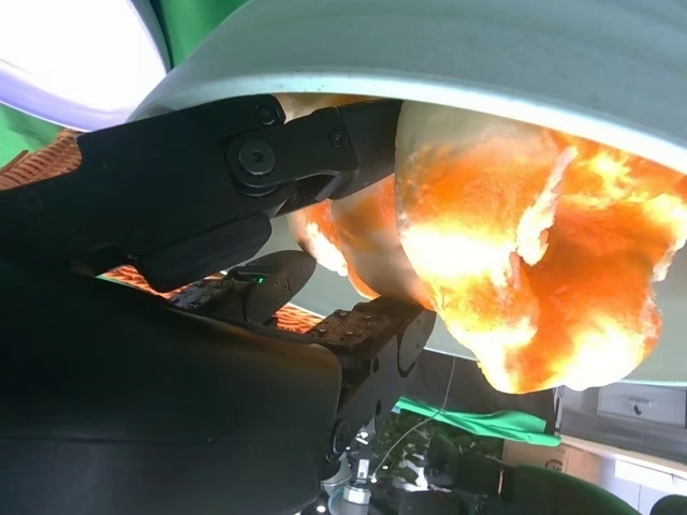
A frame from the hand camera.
From pixel <56, 133>, how far is pixel <165, 454>?
A) 351mm B) 699mm C) 176mm
A
What distance separates pixel <659, 403> from the camera?
A) 991mm B) 1685mm
B
Depth of pixel <107, 187> from the viewer?
A) 30mm B) 14mm C) 64mm
C
Estimate the camera's range to pixel <56, 133>.
A) 694mm B) 317mm
B
How much distance lies between pixel <659, 403> and pixel <107, 187>, point to point?
A) 3949mm B) 2171mm
B
